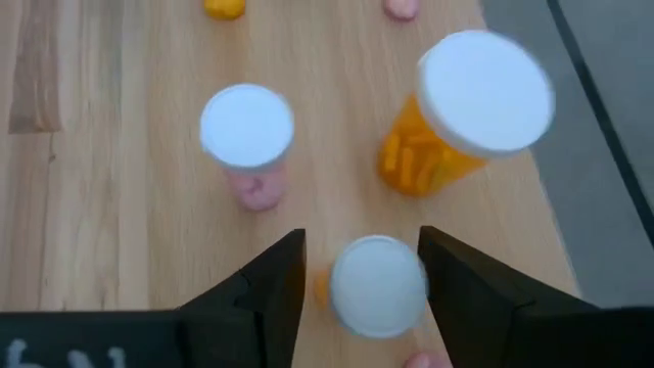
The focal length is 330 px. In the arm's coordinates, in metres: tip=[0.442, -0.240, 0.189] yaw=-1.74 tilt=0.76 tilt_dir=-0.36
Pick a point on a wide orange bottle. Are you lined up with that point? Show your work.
Wide orange bottle: at (465, 123)
Where the gripper would land if lowered vertically: (362, 242)
Error right in the image ≈ 0.028 m
Error up in the image ≈ 0.034 m
Image right, in the arm's axes = (cos(yaw), sin(yaw)) = (cos(-1.74), sin(-1.74)) = (-0.168, -0.986)
Image up, in the arm's axes = (-sin(yaw), cos(yaw)) = (0.986, -0.168)
Move = error right · image right + error up · image up = 0.028 · (-0.168, -0.986) + 0.034 · (0.986, -0.168) = (0.029, -0.033) m
Target = tip + move = (0.442, -0.240) + (0.029, -0.033) = (0.471, -0.273) m
Distance to move = √(0.029² + (-0.033)²) = 0.044 m
Lined up (within 0.02 m)? 0.044 ≥ 0.02, so no
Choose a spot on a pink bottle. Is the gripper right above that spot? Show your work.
Pink bottle: at (246, 138)
Where the gripper would land if lowered vertically: (362, 242)
Error right in the image ≈ -0.038 m
Error up in the image ≈ 0.025 m
Image right, in the arm's axes = (cos(yaw), sin(yaw)) = (cos(-1.74), sin(-1.74)) = (-0.168, -0.986)
Image up, in the arm's axes = (-sin(yaw), cos(yaw)) = (0.986, -0.168)
Move = error right · image right + error up · image up = -0.038 · (-0.168, -0.986) + 0.025 · (0.986, -0.168) = (0.031, 0.033) m
Target = tip + move = (0.442, -0.240) + (0.031, 0.033) = (0.473, -0.207) m
Distance to move = √(0.031² + 0.033²) = 0.045 m
Lined up (within 0.02 m)? 0.045 ≥ 0.02, so no
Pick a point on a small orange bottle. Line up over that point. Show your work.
Small orange bottle: at (378, 289)
Where the gripper would land if lowered vertically: (362, 242)
Error right in the image ≈ -0.001 m
Error up in the image ≈ -0.016 m
Image right, in the arm's axes = (cos(yaw), sin(yaw)) = (cos(-1.74), sin(-1.74)) = (-0.168, -0.986)
Image up, in the arm's axes = (-sin(yaw), cos(yaw)) = (0.986, -0.168)
Move = error right · image right + error up · image up = -0.001 · (-0.168, -0.986) + (-0.016) · (0.986, -0.168) = (-0.016, 0.004) m
Target = tip + move = (0.442, -0.240) + (-0.016, 0.004) = (0.426, -0.236) m
Distance to move = √((-0.016)² + 0.004²) = 0.016 m
Lined up before the move (within 0.02 m)? 0.016 < 0.02, so yes
